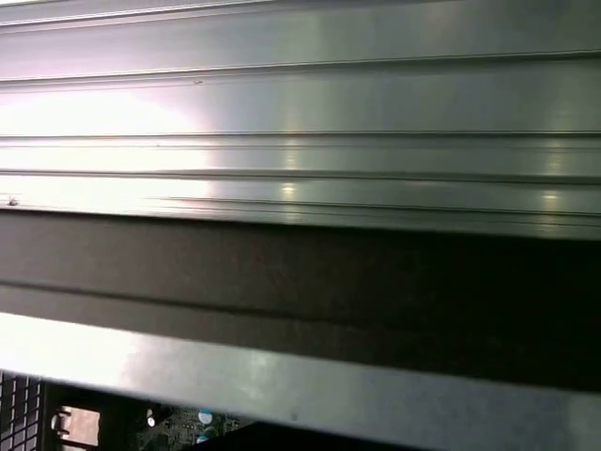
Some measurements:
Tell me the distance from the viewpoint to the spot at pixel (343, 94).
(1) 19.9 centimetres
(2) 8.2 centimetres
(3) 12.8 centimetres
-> (1)
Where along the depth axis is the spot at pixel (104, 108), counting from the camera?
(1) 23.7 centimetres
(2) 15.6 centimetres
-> (1)
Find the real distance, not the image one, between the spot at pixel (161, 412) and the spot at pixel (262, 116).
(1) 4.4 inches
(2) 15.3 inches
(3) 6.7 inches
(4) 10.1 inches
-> (3)
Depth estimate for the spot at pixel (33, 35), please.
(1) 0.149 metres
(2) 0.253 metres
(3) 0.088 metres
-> (2)
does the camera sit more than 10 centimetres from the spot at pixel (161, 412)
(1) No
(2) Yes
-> (2)
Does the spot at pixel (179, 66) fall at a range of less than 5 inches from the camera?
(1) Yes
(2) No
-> (2)
